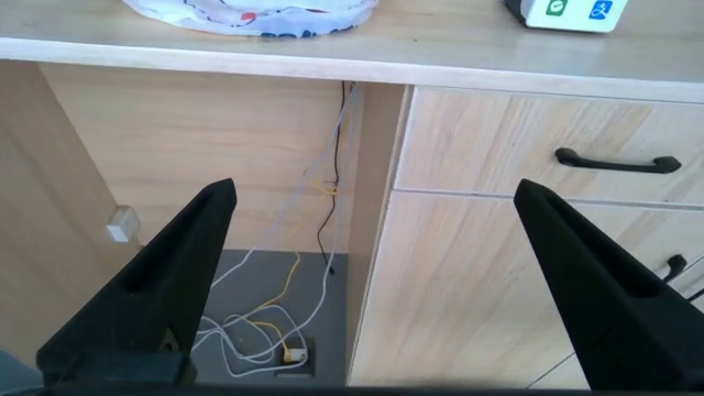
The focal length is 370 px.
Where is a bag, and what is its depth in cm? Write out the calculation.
Location: (270, 18)
Opposite edges: (152, 18), (367, 18)
Size in the image = 367 − 152 = 215 px
Physical size ≈ 20.0 cm
Distance = focal length × physical size ÷ size in the image = 370 × 20.0 ÷ 215 = 34.4 cm
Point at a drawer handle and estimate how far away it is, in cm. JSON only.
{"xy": [666, 164], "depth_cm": 37.7}
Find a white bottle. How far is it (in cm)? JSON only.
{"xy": [551, 18], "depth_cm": 39.0}
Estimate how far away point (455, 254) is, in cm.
51.3
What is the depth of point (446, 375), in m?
0.860
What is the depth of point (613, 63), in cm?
34.7
